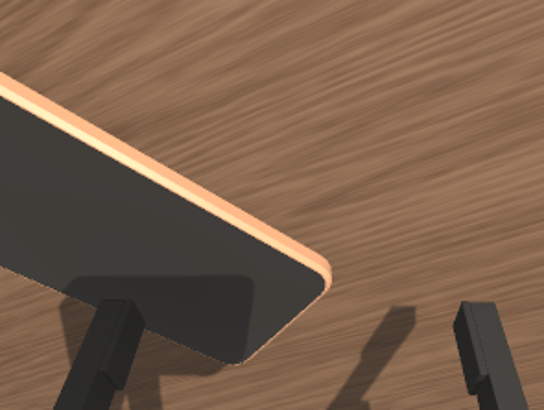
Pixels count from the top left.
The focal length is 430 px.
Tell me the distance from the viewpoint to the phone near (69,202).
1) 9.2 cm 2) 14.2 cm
2)

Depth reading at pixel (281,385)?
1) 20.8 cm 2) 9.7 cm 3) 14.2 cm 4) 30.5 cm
1)

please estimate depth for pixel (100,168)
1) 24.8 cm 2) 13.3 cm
2)

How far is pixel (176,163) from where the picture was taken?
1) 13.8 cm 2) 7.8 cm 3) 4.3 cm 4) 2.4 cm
1)

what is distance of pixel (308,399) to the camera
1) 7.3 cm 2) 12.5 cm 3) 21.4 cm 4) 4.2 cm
3)

